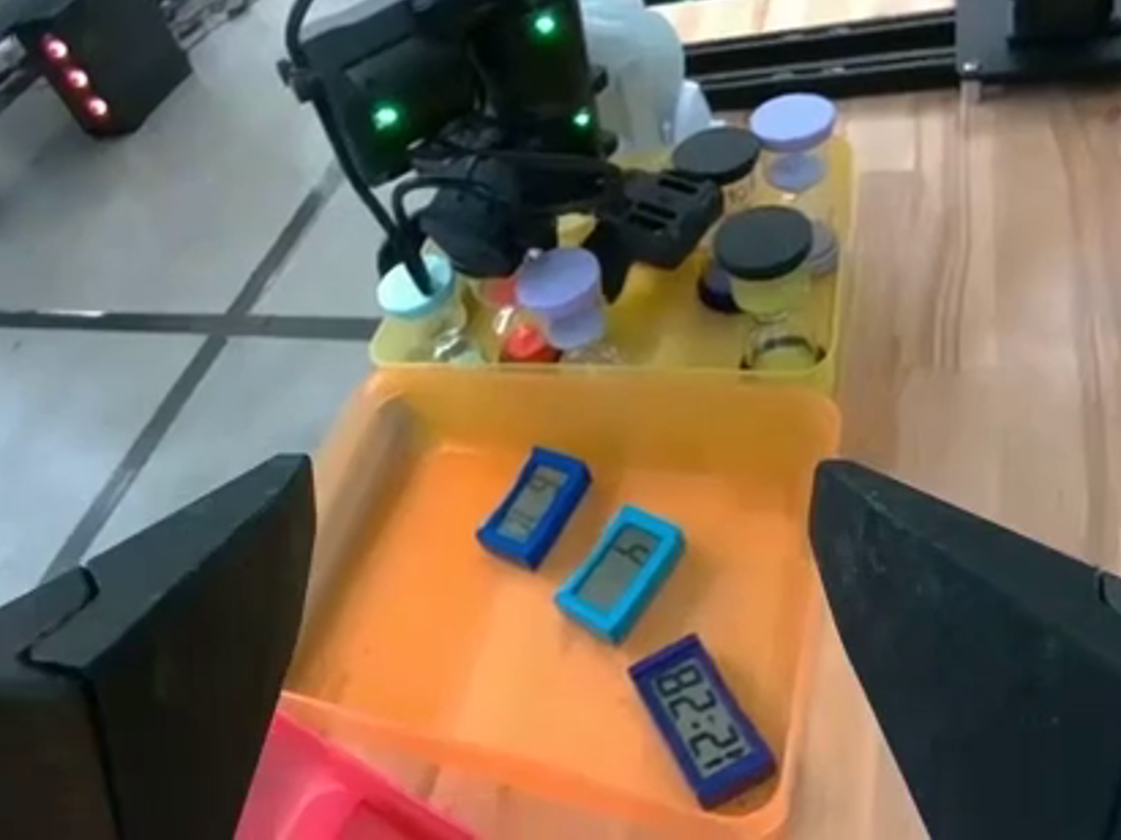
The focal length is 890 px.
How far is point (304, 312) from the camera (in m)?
2.184
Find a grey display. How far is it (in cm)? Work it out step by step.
Pixel: (702, 715)
Edge pixels: (674, 669), (727, 761)
Apparent span = sqrt((727 - 674)^2 + (761 - 669)^2) = 106 px
True span ≈ 4.1 cm
Distance from the camera = focal length * true span / apparent span = 890 * 4.1 / 106 = 34.4 cm
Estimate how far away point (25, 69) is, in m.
3.502
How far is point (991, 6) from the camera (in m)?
0.620
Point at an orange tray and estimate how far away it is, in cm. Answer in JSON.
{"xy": [448, 672], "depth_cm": 42.8}
